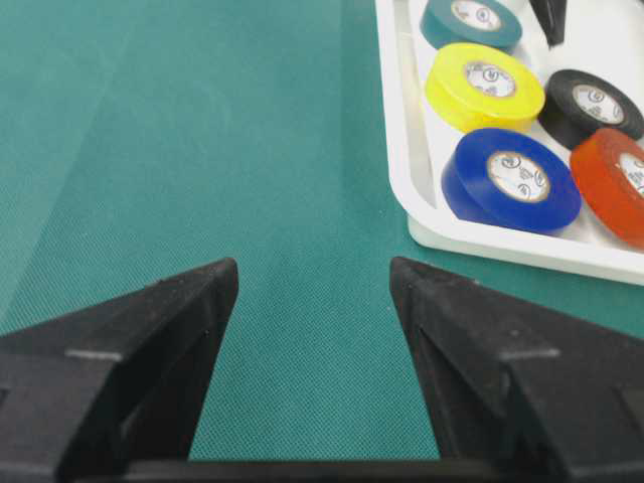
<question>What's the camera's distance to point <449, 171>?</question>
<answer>32.4 cm</answer>
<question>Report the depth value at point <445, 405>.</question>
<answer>12.0 cm</answer>
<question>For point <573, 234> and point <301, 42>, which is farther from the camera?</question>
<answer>point <301, 42></answer>
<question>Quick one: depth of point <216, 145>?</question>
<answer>33.4 cm</answer>
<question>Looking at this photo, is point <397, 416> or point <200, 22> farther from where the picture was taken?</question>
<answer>point <200, 22></answer>
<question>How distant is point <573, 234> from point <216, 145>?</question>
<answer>18.7 cm</answer>
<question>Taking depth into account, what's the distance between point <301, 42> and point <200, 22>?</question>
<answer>6.2 cm</answer>
